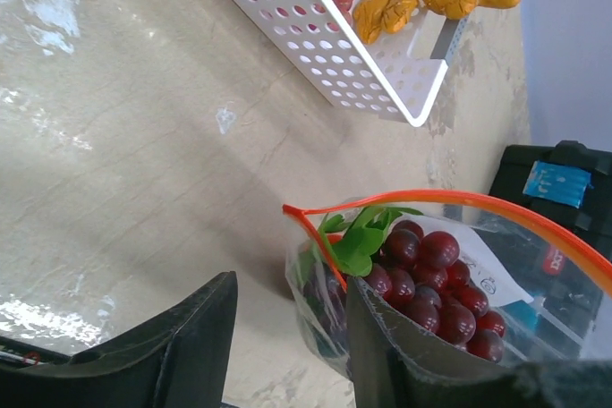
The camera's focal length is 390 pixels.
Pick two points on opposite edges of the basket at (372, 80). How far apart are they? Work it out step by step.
Real size ≈ 14.9 cm
Edges: (260, 28), (444, 74)
Size in the image = √((444 − 260)² + (74 − 28)²) = 190 px
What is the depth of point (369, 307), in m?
0.105
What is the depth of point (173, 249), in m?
0.266
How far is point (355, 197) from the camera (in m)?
0.408
